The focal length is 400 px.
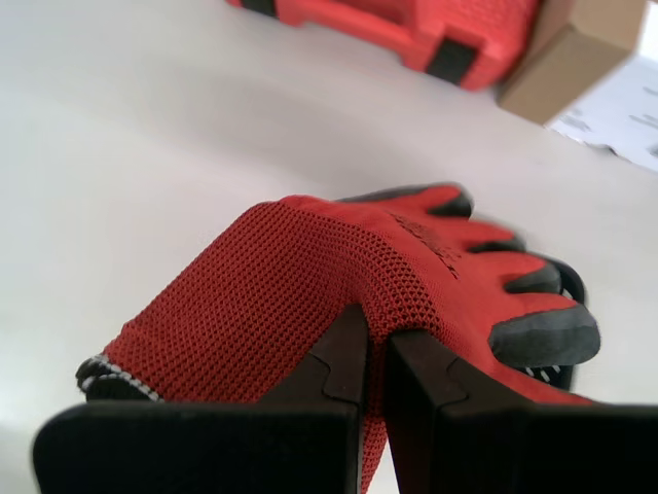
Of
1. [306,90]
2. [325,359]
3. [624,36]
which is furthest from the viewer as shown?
[306,90]

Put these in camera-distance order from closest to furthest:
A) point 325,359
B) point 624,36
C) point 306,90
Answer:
point 325,359 → point 624,36 → point 306,90

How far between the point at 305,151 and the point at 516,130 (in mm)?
186

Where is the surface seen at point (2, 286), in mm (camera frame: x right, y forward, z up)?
(-265, 313, -30)

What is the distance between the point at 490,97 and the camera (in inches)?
13.79

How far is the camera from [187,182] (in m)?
0.330

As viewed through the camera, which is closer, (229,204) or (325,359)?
(325,359)

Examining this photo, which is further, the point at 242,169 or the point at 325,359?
the point at 242,169

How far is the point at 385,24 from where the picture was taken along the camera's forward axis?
12.22 inches

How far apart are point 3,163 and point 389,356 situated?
392mm

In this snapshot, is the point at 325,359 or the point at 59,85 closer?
the point at 325,359

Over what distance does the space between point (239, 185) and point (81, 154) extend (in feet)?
0.446

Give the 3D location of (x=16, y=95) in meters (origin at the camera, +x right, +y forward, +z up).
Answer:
(-0.273, 0.338, 0.132)

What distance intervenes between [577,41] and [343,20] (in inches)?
6.59

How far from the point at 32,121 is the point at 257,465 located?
0.412m

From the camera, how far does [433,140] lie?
34.4 cm

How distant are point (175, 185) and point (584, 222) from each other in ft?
1.139

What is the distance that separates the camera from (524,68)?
30.4 cm

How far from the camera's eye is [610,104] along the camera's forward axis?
29.7 centimetres

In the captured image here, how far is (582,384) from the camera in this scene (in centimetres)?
31.8

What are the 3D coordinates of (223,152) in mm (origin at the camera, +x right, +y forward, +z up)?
(-95, 336, 81)

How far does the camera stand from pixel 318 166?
0.339 m

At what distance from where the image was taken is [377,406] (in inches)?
3.59
